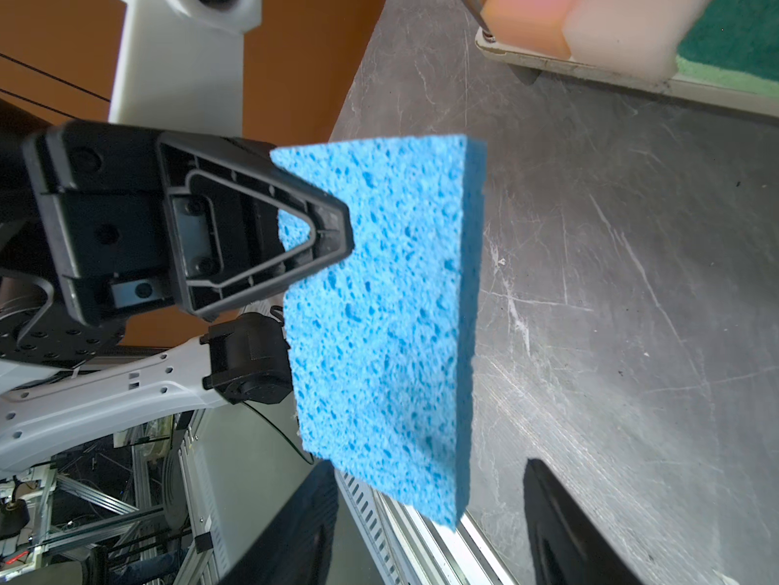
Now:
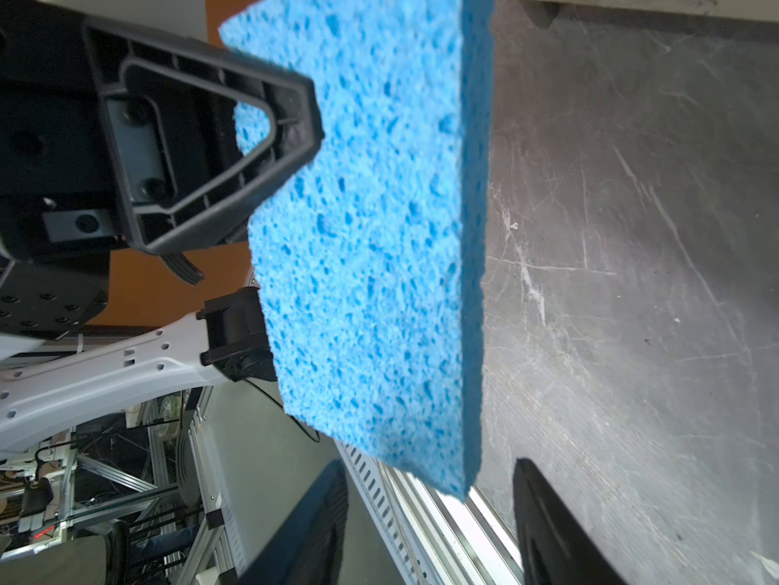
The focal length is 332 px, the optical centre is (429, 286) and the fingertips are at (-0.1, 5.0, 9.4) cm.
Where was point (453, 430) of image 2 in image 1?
[448, 475]
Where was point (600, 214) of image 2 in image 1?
[579, 255]
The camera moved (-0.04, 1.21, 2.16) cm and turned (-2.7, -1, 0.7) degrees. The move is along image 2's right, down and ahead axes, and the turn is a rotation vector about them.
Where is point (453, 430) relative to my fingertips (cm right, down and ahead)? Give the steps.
Match in image 1: (448, 475)
Lens distortion: small, but non-square pixels can throw off triangulation
Estimated depth ~ 9.2 cm
Right of the camera ~ 0.7 cm
Down from the camera ~ 3.8 cm
Offset = (right, down, depth) - fingertips = (0.7, 3.8, 9.2) - (-0.1, 5.0, 9.4) = (0.8, -1.2, -0.2) cm
Between the fingers? maybe
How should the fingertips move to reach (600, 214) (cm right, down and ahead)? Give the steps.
Match in image 1: (579, 255)
Lens distortion: small, but non-square pixels can throw off triangulation
Estimated depth ~ 25.1 cm
Right of the camera ~ 13.0 cm
Down from the camera ~ -5.1 cm
Offset = (right, down, depth) - fingertips = (13.0, -5.1, 25.1) - (-0.1, 5.0, 9.4) = (13.1, -10.1, 15.7) cm
Between the fingers? no
